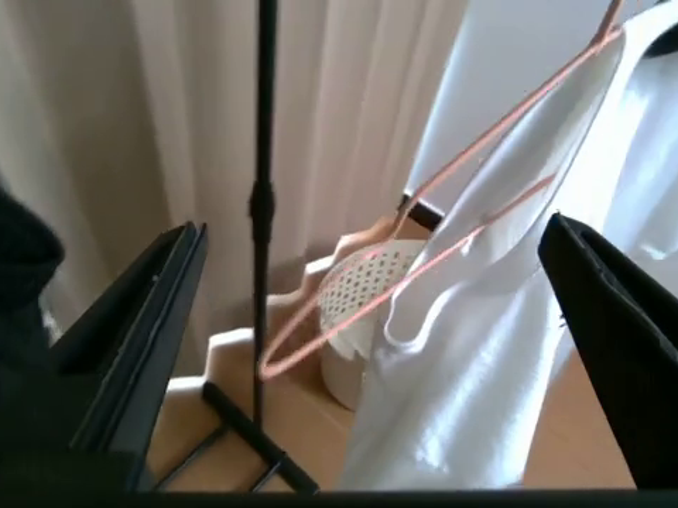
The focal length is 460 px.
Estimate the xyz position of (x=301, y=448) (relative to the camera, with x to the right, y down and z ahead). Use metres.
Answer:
(-0.094, 0.487, 1.145)

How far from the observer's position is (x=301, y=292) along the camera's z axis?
134.3 centimetres

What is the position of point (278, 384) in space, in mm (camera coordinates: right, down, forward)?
(-165, 360, 1260)

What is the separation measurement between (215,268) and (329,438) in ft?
1.755

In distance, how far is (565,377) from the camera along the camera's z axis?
54.13 inches

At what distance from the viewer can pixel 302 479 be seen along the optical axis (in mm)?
1076

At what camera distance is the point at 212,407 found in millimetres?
1180

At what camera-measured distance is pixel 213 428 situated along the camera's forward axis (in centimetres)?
114.1

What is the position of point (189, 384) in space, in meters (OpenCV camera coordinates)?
(-0.394, 0.346, 1.211)

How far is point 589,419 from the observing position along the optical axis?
49.93 inches

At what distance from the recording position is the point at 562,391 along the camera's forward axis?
1.335 meters

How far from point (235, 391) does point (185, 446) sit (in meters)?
0.174

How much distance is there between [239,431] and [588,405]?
979 mm

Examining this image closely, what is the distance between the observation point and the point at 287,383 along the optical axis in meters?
1.267

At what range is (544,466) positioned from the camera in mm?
1167
